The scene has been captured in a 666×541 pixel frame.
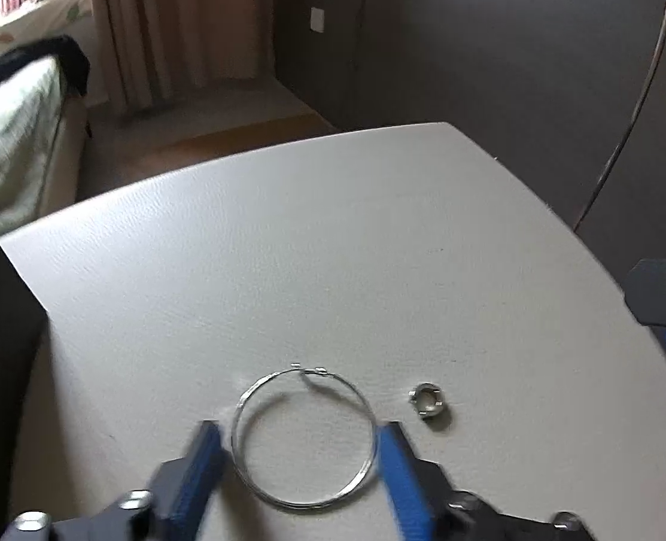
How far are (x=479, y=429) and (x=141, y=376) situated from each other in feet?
0.43

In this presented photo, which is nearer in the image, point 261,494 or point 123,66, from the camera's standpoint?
point 261,494

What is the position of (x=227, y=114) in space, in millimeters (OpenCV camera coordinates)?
(-364, -582, 1223)

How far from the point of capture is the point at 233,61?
1293mm

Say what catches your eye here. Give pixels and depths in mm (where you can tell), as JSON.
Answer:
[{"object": "thin silver hoop earring", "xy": [305, 440]}, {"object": "white table", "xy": [355, 252], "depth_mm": 173}, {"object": "small silver ring", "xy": [428, 401]}]

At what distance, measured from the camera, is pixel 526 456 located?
112mm

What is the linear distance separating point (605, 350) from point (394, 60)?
84.8 cm

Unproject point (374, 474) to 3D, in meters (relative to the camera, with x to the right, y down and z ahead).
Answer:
(0.015, 0.066, 0.107)

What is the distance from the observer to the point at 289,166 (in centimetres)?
21.8

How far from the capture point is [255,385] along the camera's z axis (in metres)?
0.12

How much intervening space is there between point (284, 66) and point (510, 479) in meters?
1.57

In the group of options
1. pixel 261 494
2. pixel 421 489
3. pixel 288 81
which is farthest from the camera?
pixel 288 81

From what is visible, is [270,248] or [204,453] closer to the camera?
[204,453]

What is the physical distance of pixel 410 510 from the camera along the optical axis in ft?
0.24

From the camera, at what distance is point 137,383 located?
12.0 cm

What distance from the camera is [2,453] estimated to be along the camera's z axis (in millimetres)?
83

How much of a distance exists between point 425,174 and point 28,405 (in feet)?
0.80

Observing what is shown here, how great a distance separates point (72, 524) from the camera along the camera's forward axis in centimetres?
5.2
